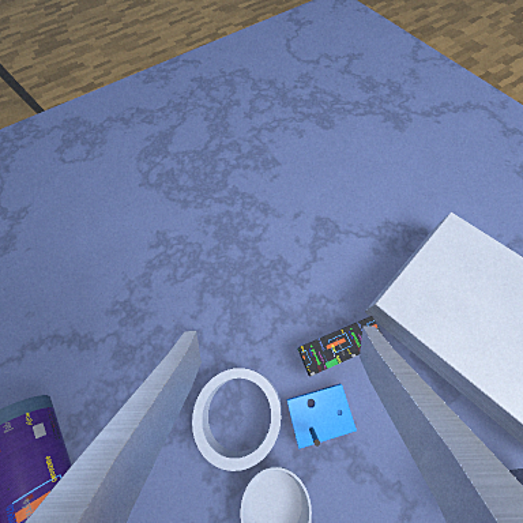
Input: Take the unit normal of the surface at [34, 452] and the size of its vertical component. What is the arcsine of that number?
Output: Approx. 36 degrees.
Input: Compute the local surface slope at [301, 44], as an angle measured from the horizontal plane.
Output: Approx. 0 degrees.
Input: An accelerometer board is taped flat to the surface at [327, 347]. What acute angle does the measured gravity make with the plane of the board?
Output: Approx. 90 degrees.
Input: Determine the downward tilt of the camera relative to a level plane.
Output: Approx. 67 degrees.
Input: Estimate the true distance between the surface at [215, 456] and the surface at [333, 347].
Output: Approx. 17 cm.
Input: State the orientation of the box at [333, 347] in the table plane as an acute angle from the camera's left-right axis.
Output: Approx. 20 degrees.
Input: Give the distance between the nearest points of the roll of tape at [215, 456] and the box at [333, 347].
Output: Approx. 4 cm.
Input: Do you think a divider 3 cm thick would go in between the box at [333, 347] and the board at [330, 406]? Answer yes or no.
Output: No.
